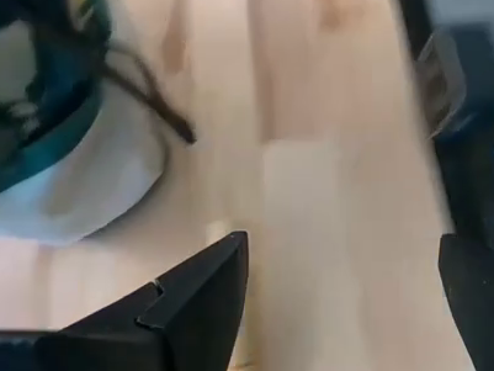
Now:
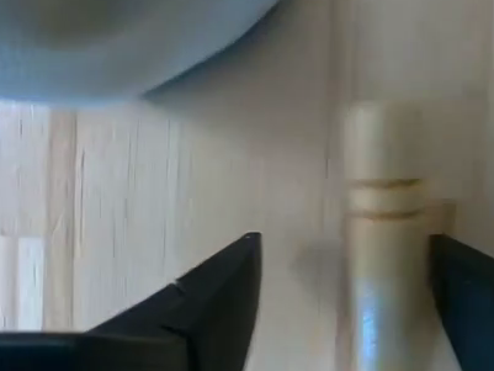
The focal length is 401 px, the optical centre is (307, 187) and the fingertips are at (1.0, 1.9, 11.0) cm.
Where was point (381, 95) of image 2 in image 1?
[221, 221]
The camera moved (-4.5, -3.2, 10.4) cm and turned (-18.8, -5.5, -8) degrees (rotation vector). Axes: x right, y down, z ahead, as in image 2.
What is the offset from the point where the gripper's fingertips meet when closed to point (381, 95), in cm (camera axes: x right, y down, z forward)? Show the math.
Match in image 1: (221, 221)
Lens distortion: small
With the camera's turn undone = (221, 221) rotated by (18.8, 5.5, 8) degrees = (264, 78)
Parallax in x = 264 − 381 = -117 px
Pixels from centre = 264 − 307 = -43 px
Depth = (focal length × move right − pixels from centre × move ahead) ÷ parallax = (401 × (-4.5) − (-43) × 10.4) ÷ (-117) = (-1804.5 − (-447.2)) ÷ (-117) = -1357.3 ÷ (-117) = 11.6 cm
Right of the camera = (x − centre x) × depth ÷ focal length = (381 − 307) × 11.6 ÷ 401 = 2.1 cm
Down from the camera = (y − centre y) × depth ÷ focal length = (95 − 187) × 11.6 ÷ 401 = -2.7 cm
Offset = (right, down, depth) − fingertips = (2.1, -2.7, 11.6) − (1.0, 1.9, 11.0) = (1.1, -4.6, 0.6) cm
Between the fingers? no
